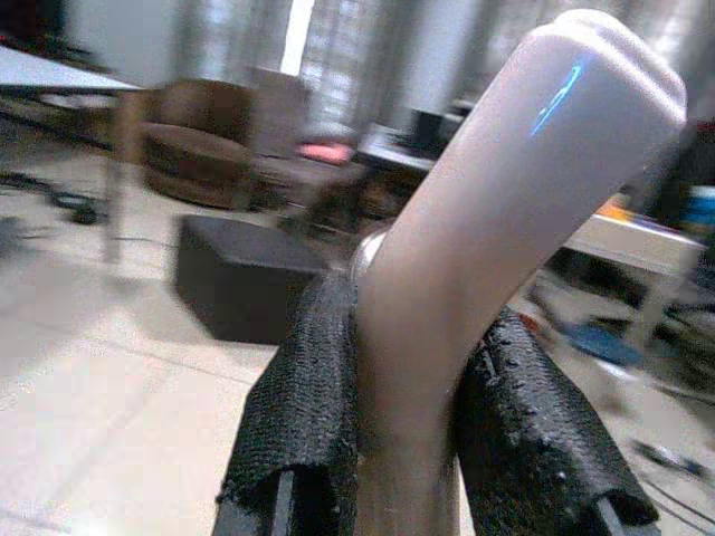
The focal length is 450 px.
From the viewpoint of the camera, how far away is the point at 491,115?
0.068 m

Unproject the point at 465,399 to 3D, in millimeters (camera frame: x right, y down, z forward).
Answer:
(17, 21, 71)

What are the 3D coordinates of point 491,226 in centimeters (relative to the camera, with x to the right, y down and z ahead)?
(1.9, -0.6, 6.6)

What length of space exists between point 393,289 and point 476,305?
13 millimetres

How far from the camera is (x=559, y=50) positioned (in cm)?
6.3

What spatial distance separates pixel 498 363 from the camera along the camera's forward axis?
6.9cm

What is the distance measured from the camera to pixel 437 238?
0.068m

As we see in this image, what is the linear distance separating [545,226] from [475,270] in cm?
1.2

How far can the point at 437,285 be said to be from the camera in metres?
0.068

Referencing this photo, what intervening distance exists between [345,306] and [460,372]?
0.023 m

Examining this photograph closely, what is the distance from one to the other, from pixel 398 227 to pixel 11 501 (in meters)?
1.081

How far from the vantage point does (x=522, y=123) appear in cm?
6.4

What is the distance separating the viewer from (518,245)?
6.6cm

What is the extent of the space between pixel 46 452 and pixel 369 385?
1.115m

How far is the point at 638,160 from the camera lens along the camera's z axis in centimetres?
6.6

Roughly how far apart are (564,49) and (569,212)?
0.023 meters

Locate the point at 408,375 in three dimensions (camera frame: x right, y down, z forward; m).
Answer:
(0.008, 0.018, 0.072)

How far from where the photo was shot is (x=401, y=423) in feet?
0.246
